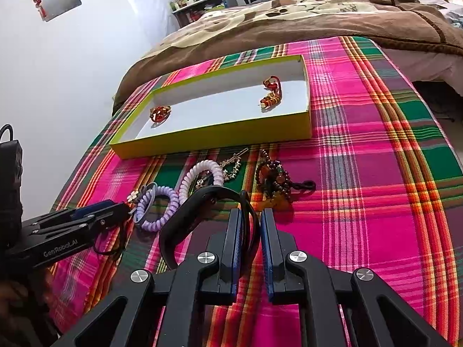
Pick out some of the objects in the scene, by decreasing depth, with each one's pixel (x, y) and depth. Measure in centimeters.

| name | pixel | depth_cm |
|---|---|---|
| yellow-green box | [220, 108] | 29.9 |
| red beaded bracelet | [273, 84] | 28.6 |
| purple coil hair tie | [149, 192] | 21.3 |
| white coil hair tie | [217, 172] | 19.3 |
| dark beaded bracelet | [271, 178] | 16.8 |

